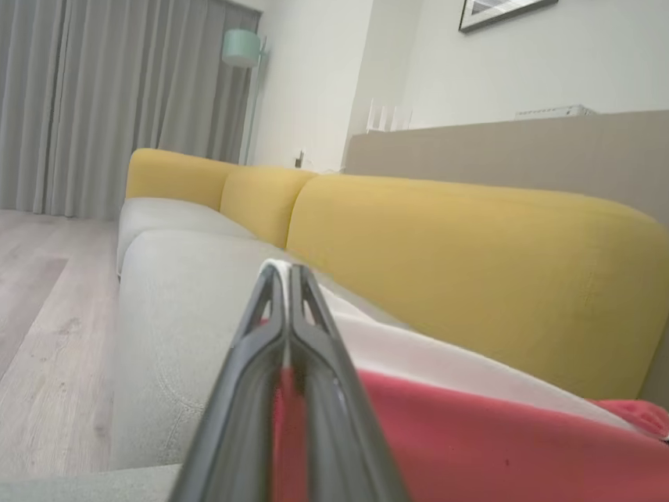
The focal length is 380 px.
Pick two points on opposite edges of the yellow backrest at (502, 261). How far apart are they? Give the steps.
Actual size ≈ 110.1 cm
Endpoints: (306, 183), (664, 325)
Size in the image = √((664 - 306)² + (325 - 183)²) = 385 px
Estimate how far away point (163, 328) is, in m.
0.611
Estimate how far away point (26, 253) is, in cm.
197.5
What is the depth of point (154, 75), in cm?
325.5
